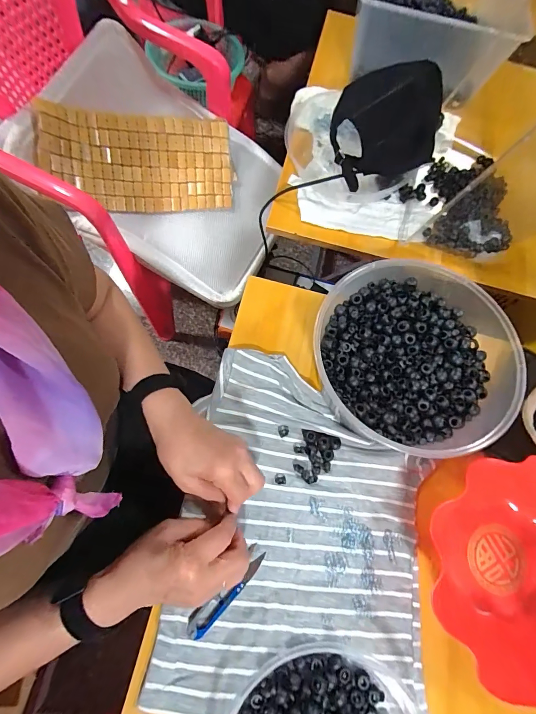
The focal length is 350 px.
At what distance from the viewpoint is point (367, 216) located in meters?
0.613

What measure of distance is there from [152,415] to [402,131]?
0.513 metres

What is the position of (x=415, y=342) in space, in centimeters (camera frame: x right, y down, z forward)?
(18.1, -1.7, 43.3)

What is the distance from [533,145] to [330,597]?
0.953 m

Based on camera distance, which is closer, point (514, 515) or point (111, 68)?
point (514, 515)

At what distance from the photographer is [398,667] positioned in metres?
0.370

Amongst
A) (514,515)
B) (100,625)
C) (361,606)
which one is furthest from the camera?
(514,515)

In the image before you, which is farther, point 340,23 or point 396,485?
point 340,23

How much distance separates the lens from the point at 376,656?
372mm

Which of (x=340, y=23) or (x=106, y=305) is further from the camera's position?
(x=340, y=23)

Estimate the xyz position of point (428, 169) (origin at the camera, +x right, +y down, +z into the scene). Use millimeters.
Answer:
(292, -341, 640)

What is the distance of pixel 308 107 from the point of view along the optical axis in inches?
25.71

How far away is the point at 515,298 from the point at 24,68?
1002 millimetres

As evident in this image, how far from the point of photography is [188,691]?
0.347 meters

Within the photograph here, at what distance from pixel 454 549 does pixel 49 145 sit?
0.915 meters

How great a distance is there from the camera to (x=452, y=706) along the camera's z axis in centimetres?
37.5

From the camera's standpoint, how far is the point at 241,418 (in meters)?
0.432

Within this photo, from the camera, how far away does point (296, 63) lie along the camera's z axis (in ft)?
3.379

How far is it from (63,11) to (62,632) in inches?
38.78

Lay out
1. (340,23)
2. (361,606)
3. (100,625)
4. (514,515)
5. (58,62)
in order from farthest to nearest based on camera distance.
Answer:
(340,23) → (58,62) → (514,515) → (361,606) → (100,625)

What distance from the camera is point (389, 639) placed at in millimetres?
379

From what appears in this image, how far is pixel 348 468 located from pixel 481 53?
28.98 inches

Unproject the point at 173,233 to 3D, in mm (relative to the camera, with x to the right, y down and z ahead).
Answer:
(-203, -266, 759)
